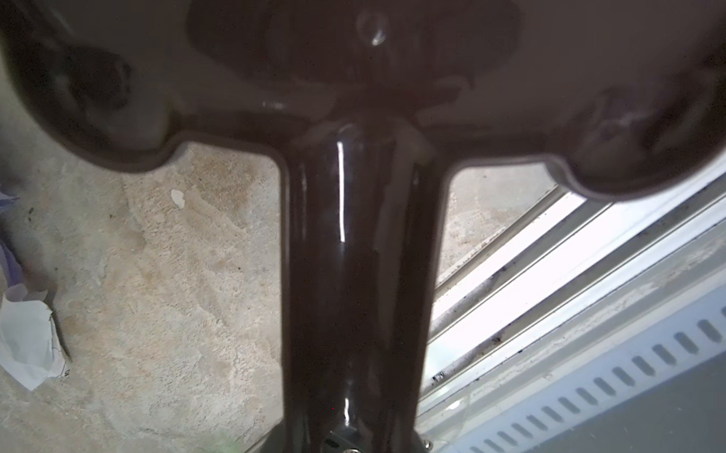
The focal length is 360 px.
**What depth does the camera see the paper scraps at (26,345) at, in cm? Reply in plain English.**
The paper scraps at (26,345) sits 19.0cm from the camera.

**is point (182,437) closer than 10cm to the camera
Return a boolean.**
False

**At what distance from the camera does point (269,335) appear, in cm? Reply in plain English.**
From the lens, point (269,335) is about 21.2cm away.

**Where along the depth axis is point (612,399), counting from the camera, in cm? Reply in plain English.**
The camera sees point (612,399) at a depth of 22.0cm.

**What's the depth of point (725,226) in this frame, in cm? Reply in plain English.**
In camera coordinates, point (725,226) has a depth of 17.0cm.

